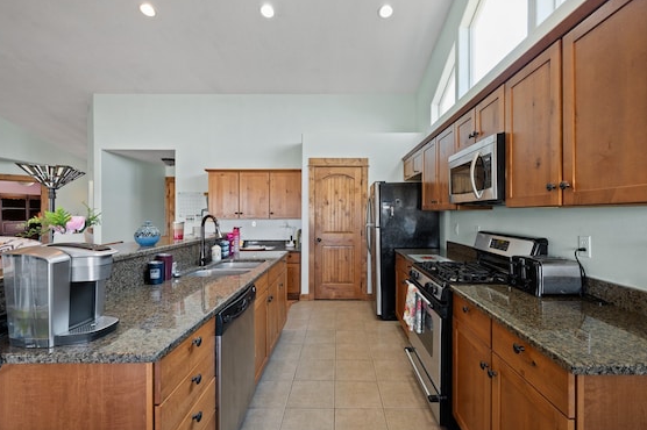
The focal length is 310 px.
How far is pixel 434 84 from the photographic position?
4.30m

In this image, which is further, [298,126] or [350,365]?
[298,126]

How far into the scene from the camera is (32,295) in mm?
1082

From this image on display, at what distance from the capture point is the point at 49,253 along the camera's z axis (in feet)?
3.60

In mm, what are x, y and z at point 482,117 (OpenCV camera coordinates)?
(1117, -679, 2168)

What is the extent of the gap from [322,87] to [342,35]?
1.14m

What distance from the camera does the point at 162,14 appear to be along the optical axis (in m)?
4.05

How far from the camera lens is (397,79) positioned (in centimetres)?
499

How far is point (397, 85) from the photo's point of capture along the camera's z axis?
5.14 metres

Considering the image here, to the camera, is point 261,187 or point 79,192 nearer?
point 261,187

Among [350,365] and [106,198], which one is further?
[106,198]

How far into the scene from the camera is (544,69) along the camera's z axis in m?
1.49

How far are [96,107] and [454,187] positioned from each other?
6.15 m

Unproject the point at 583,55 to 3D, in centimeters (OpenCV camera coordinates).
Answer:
(107, -65, 125)

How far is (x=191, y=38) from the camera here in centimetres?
441

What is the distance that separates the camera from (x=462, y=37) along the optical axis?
3.39 meters

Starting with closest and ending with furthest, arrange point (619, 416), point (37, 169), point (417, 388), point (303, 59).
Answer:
point (619, 416) < point (37, 169) < point (417, 388) < point (303, 59)

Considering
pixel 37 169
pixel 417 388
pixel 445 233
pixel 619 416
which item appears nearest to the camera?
pixel 619 416

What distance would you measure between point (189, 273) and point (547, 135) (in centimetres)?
251

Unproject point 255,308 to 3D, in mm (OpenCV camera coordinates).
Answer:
(-476, 665, 2241)

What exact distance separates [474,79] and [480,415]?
3108 millimetres

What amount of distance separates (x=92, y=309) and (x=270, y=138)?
4580 millimetres

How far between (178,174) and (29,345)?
4.87 metres
